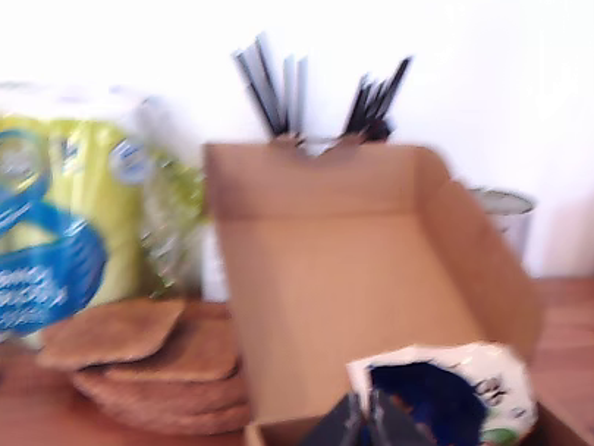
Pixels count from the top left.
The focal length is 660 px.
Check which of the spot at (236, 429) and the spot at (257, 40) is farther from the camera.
The spot at (257, 40).
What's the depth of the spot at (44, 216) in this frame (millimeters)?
620 millimeters.
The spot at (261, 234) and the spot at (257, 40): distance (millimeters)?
243 millimeters.
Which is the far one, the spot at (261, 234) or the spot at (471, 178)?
The spot at (471, 178).
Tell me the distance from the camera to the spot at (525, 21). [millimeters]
734 millimeters.
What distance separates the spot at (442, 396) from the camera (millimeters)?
357 millimeters.
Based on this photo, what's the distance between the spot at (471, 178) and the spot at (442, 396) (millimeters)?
476 millimeters.
